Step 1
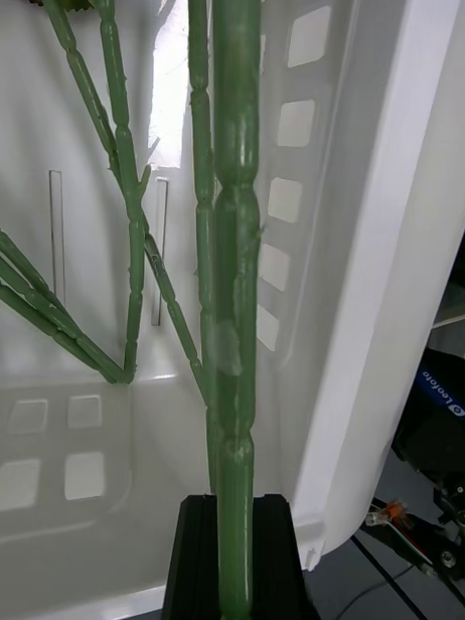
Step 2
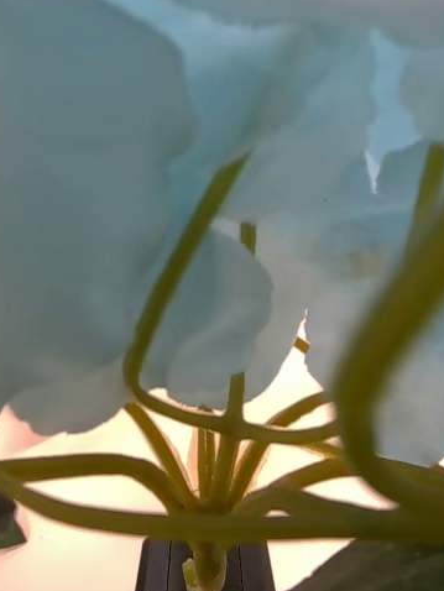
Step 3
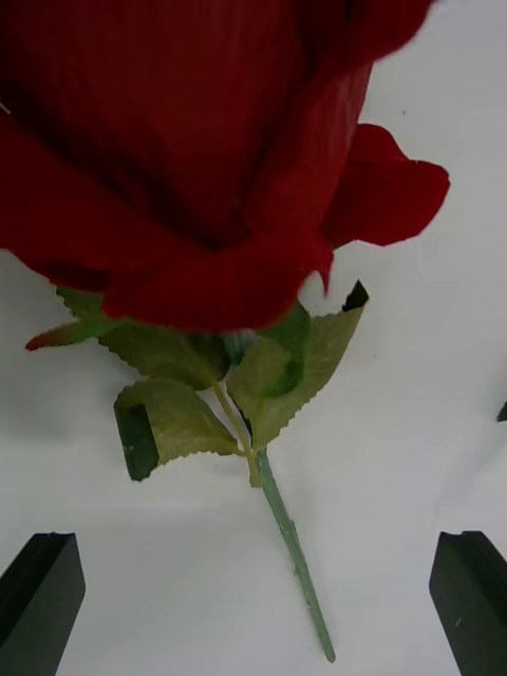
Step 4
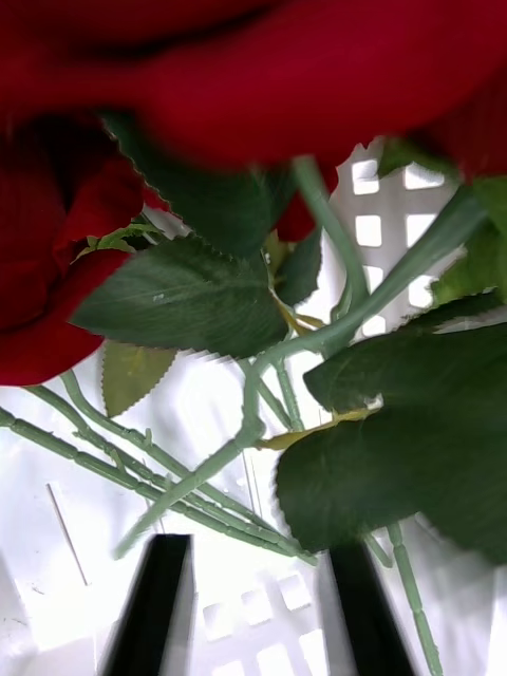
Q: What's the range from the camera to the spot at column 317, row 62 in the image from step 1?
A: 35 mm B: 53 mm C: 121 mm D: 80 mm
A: C
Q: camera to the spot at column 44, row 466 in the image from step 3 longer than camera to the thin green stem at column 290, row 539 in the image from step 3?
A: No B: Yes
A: A
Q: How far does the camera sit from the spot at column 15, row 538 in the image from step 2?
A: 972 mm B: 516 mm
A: B
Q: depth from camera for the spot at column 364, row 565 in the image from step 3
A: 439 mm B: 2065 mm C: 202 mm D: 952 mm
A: C
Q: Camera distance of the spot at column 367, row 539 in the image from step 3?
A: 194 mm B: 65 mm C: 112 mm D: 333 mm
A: A
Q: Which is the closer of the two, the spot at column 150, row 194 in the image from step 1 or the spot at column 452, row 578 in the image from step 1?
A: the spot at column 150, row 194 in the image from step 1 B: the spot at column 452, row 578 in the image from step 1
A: A
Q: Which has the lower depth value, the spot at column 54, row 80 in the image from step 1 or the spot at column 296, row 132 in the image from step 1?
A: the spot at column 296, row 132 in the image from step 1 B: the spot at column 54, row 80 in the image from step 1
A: A
